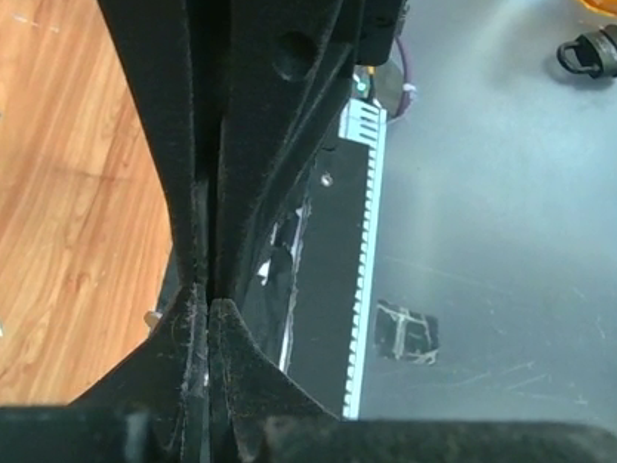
Q: Determine whether the spot at (524, 201) is positioned farther from the camera than the spot at (394, 255). Return a boolean.
A: True
Q: Determine whether the spot at (465, 98) is positioned farther from the camera than the spot at (129, 335). Return a boolean.
A: True
Q: Determine whether the spot at (409, 182) is positioned farther from the camera than the spot at (197, 333). Return a boolean.
A: True
Q: What's the z-distance of the spot at (545, 206) from the camera? Round it.
A: 26 inches.
Q: Tell me the distance between the spot at (394, 255) and the spot at (465, 98). Round it.
A: 9 inches.
Q: distance between the spot at (197, 333) and the spot at (524, 201)? Round it.
A: 23 inches.
Q: Please give distance of the spot at (545, 206) from the spot at (409, 182). Round it.
A: 6 inches.
